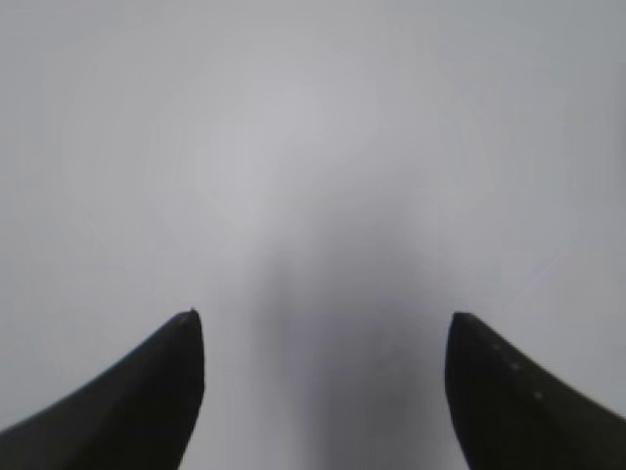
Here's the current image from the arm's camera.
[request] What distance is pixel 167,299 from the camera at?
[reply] 10.7 in or so.
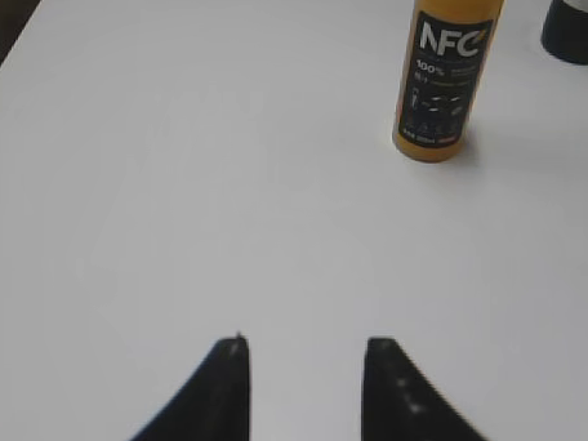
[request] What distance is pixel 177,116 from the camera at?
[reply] 20.1 in or so.
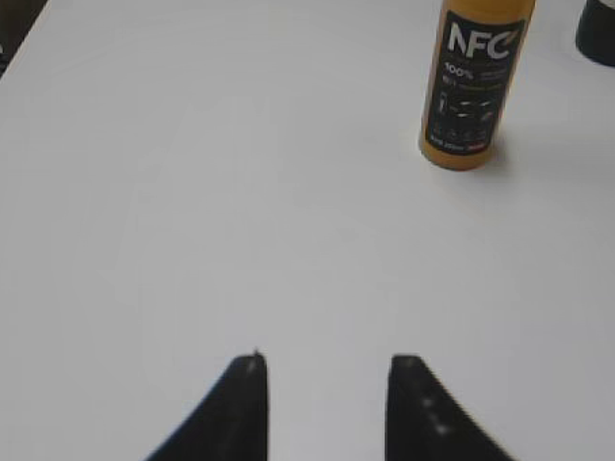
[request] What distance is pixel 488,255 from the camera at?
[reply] 16.6 in or so.
